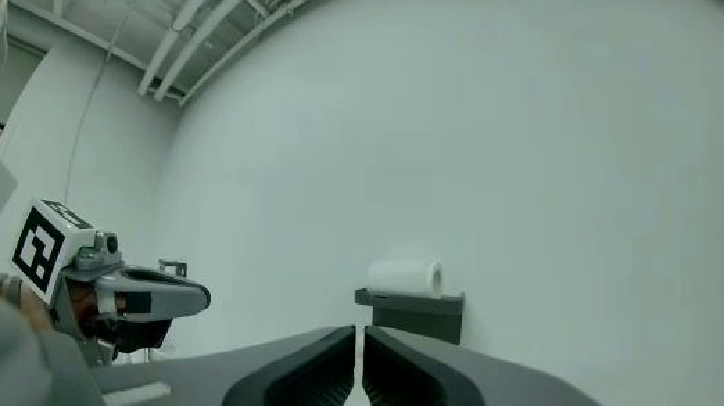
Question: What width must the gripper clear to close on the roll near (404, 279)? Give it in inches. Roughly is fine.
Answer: 2 inches

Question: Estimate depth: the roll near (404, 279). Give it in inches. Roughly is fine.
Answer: Roughly 11 inches from the viewpoint.

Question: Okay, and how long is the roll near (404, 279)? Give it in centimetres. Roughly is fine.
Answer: Probably 11 centimetres.

